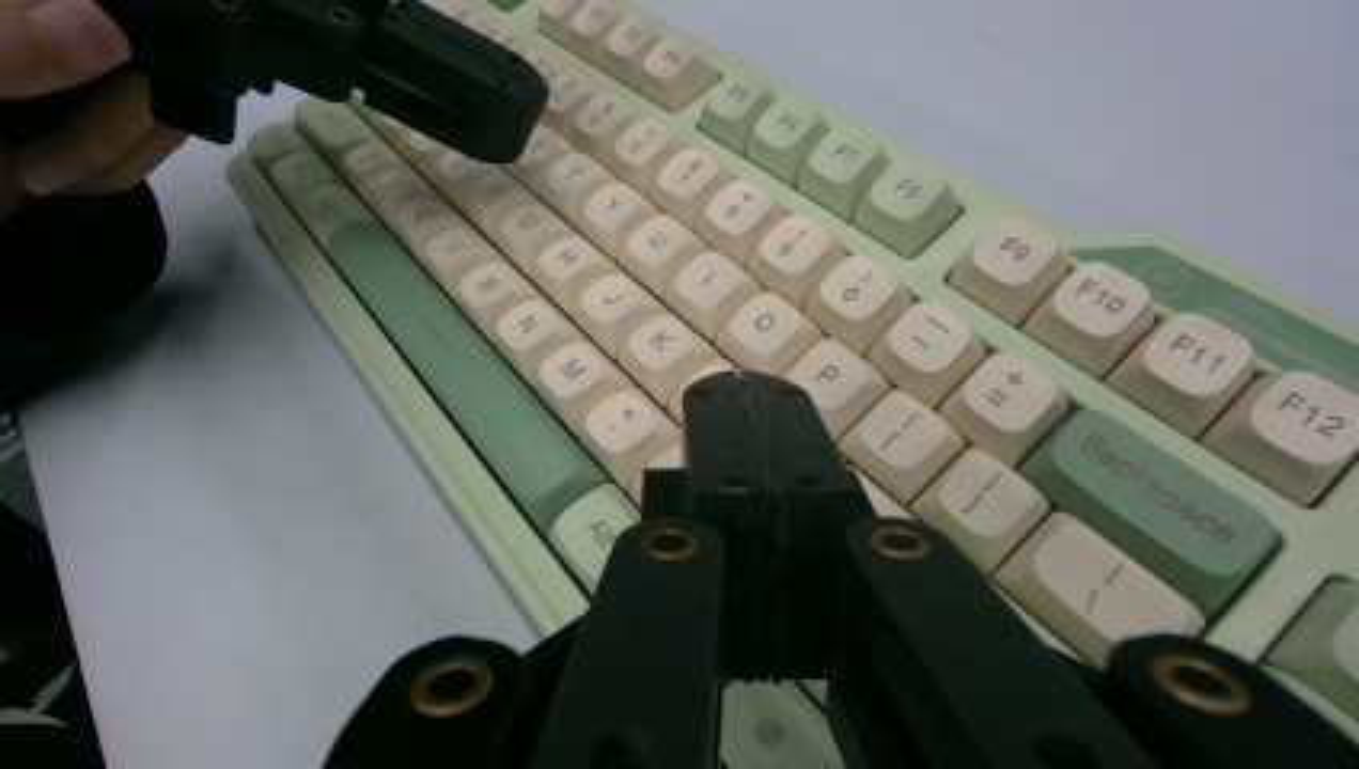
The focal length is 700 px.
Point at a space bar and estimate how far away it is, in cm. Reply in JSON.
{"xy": [546, 469], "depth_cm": 14.7}
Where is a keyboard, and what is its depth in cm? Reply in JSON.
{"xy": [1088, 405], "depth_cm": 13.3}
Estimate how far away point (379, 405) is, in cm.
19.3
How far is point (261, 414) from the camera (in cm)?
20.6
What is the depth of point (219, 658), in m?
0.167
